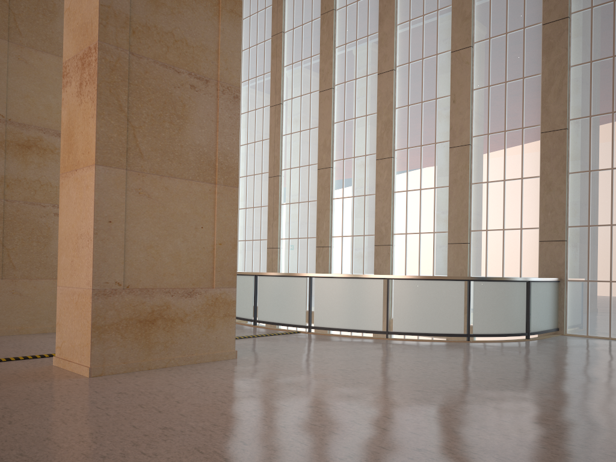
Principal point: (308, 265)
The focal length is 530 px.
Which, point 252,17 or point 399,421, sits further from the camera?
point 252,17

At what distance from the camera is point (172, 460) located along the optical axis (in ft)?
16.5

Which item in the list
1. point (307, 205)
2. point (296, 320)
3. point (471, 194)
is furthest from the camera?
point (307, 205)

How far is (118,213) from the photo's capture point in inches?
360

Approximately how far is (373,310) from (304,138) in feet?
40.8

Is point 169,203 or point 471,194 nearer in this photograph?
point 169,203

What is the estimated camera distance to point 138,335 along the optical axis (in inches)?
370

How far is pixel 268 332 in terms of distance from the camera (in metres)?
15.6

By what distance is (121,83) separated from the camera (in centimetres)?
916

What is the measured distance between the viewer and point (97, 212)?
886 cm

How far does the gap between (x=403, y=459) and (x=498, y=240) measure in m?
14.4

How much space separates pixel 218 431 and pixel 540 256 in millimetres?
14122

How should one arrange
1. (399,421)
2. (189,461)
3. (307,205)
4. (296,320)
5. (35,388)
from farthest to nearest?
(307,205), (296,320), (35,388), (399,421), (189,461)

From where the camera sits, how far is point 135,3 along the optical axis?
30.7 feet

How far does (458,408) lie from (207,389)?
3660 mm

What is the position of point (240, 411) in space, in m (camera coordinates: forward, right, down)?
(6.83, -0.86, 1.87)

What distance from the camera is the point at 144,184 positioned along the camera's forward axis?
31.2ft

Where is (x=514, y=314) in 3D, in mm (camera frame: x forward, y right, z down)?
(14846, 5763, 1367)

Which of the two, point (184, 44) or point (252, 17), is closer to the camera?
point (184, 44)

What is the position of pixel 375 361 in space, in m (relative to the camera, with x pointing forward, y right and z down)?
(10.97, 1.39, 1.96)

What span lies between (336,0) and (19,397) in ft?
71.5

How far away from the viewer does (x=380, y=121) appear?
21.6 meters

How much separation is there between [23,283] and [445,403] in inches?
461
